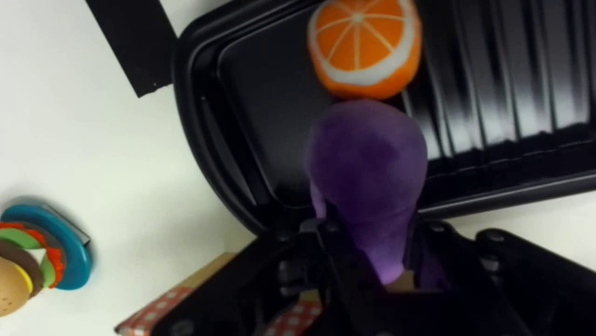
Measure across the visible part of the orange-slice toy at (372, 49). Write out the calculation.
Real size ≈ 5.0 cm
Edge pixels: (309, 49), (420, 49)
Apparent size = 420 − 309 = 111 px
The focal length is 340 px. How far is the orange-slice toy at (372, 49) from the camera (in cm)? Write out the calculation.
Distance from the camera = focal length × real size / apparent size = 340 × 5.0 / 111 = 15.3 cm
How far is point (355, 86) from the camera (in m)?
0.158
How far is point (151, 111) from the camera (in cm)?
24.7
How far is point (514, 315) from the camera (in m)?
0.076
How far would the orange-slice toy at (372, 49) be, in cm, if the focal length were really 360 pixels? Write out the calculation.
Distance from the camera = focal length × real size / apparent size = 360 × 5.0 / 111 = 16.2 cm
